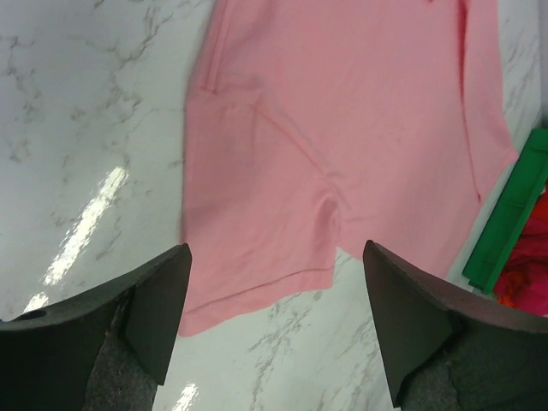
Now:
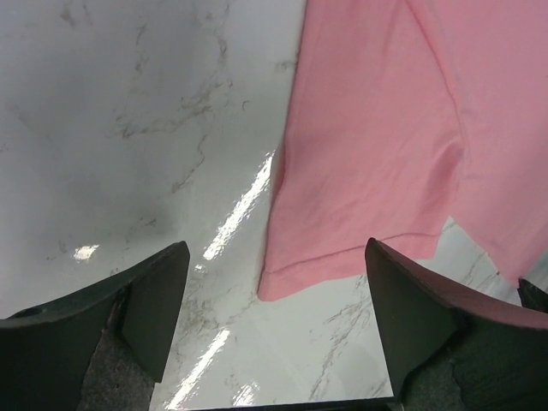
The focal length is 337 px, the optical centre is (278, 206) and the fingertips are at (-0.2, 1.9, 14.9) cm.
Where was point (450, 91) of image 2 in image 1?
[314, 162]
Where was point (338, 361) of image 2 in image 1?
[268, 387]
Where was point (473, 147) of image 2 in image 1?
[348, 198]
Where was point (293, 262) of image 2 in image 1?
[205, 302]
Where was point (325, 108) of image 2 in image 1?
[212, 187]
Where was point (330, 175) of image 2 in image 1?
[224, 234]
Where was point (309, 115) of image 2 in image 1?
[199, 193]
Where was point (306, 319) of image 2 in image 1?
[227, 350]
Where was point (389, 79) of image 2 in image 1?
[259, 161]
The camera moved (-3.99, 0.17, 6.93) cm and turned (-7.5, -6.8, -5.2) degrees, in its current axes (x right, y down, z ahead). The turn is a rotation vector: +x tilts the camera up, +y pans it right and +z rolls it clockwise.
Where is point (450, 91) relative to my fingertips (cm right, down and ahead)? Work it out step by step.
Same point in image 1: (314, 162)
Lens distortion: small
With the camera's turn undone = (314, 162) rotated by (7.5, 6.8, 5.2) degrees = (363, 120)
Disparity in x = 363 - 450 = -87 px
Pixels from centre = 363 - 278 = 85 px
Depth = (focal length · move right - pixels from centre · move ahead) / disparity = (337 · (-3.99) - 85 · 6.93) / (-87) = (-1344.63 - 589.05) / (-87) = -1933.68 / (-87) = 22.2 cm
Right of the camera ≈ 11.5 cm
Down from the camera ≈ -7.7 cm
From the fingertips = (right, down, depth) - fingertips = (11.5, -7.7, 22.2) - (-0.2, 1.9, 14.9) = (11.7, -9.6, 7.3) cm
Between the fingers? no
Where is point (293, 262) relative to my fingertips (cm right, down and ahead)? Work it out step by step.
Same point in image 1: (205, 302)
Lens distortion: small
With the camera's turn undone = (205, 302) rotated by (7.5, 6.8, 5.2) degrees = (241, 250)
Disparity in x = 241 - 293 = -52 px
Pixels from centre = 241 - 278 = -37 px
Depth = (focal length · move right - pixels from centre · move ahead) / disparity = (337 · (-3.99) - (-37) · 6.93) / (-52) = (-1344.63 - (-256.41)) / (-52) = -1088.22 / (-52) = 20.9 cm
Right of the camera = (x - centre x) · depth / focal length = (293 - 278) · 20.9 / 337 = 0.9 cm
Down from the camera = (y - centre y) · depth / focal length = (262 - 206) · 20.9 / 337 = 3.5 cm
From the fingertips = (right, down, depth) - fingertips = (0.9, 3.5, 20.9) - (-0.2, 1.9, 14.9) = (1.1, 1.6, 6.0) cm
Between the fingers? no
